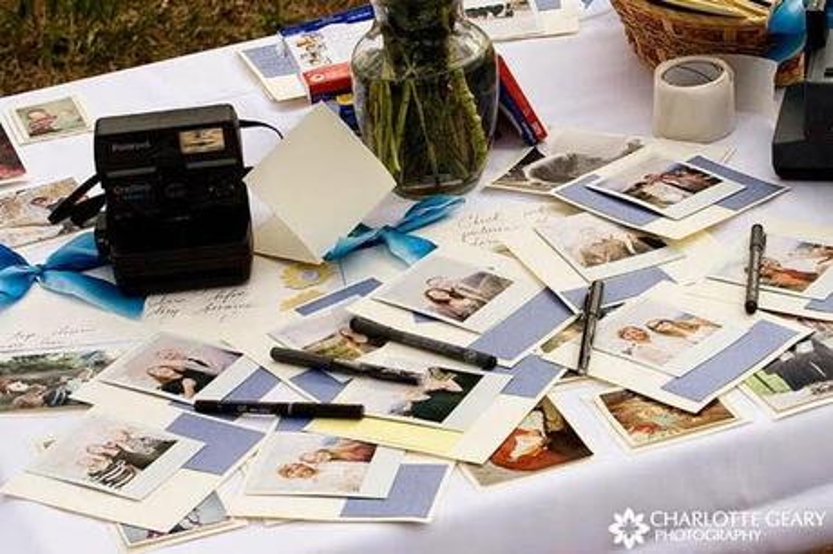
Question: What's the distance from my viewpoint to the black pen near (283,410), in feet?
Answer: 5.3

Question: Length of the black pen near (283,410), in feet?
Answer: 0.4

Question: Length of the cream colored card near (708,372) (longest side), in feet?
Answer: 0.6

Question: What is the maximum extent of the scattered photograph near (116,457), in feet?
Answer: 0.4

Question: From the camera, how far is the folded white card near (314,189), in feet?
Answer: 6.0

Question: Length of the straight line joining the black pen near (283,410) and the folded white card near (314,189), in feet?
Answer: 0.9

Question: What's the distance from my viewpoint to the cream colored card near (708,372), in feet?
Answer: 5.3

